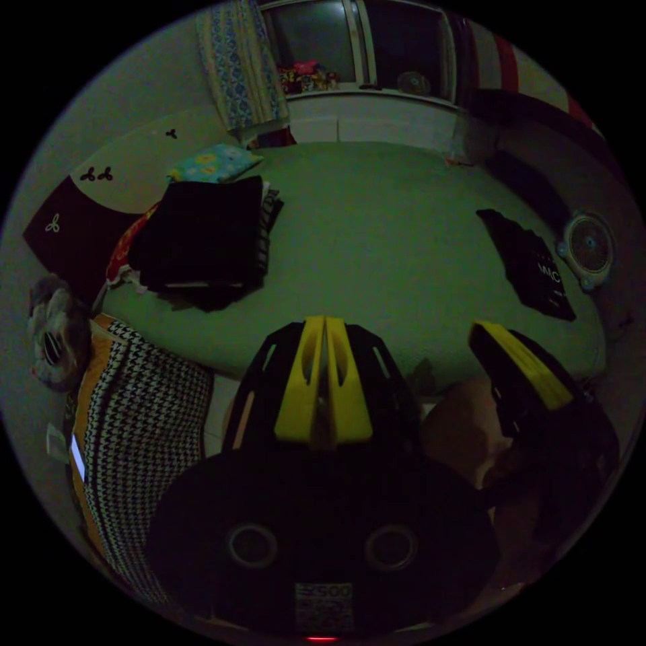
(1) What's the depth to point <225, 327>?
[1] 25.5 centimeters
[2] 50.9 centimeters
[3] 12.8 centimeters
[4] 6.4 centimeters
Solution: [2]
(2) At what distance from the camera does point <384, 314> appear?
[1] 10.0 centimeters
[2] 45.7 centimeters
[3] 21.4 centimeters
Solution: [2]
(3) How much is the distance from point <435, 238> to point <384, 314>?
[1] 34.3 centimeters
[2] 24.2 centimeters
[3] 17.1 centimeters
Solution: [1]
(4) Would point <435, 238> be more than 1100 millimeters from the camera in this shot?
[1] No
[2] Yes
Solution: [1]
